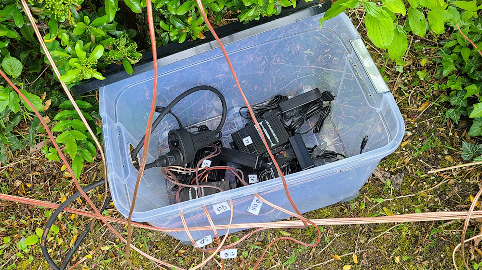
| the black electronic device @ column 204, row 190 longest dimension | 12.5 cm |
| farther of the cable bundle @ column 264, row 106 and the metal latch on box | the cable bundle |
